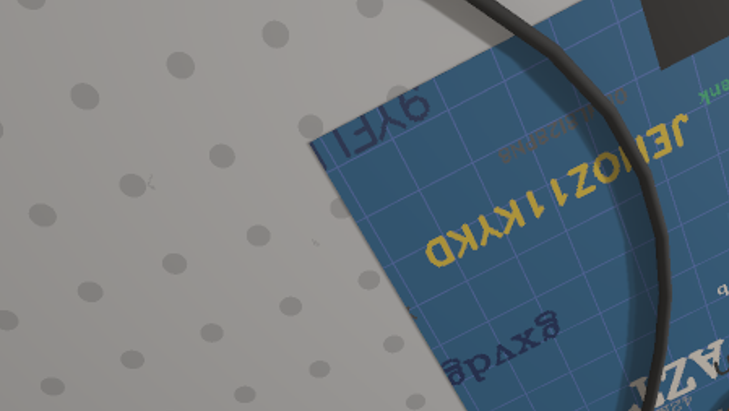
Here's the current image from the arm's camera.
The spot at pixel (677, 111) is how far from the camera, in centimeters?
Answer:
Roughly 21.9 centimeters.
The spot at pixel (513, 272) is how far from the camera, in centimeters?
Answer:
Roughly 23.8 centimeters.
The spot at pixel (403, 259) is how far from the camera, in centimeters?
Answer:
Roughly 23.2 centimeters.
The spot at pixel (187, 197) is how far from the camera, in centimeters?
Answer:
Roughly 21.8 centimeters.
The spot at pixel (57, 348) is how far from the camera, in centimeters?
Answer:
Roughly 23.5 centimeters.
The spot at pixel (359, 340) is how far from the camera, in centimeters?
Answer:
Roughly 24.4 centimeters.
